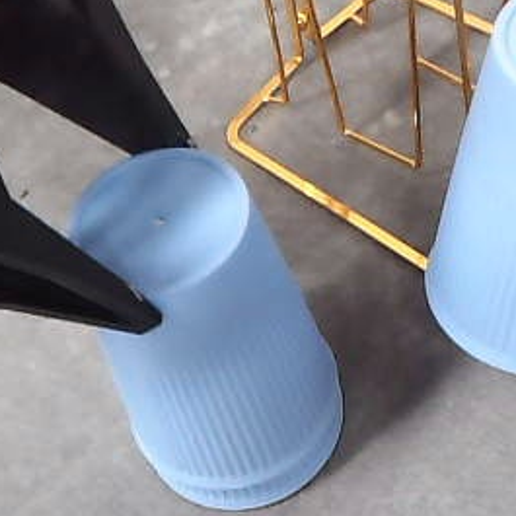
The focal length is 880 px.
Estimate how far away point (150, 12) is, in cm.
49.4
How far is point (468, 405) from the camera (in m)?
0.34
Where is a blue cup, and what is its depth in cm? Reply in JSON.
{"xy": [230, 390], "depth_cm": 27.8}
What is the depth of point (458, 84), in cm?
42.2
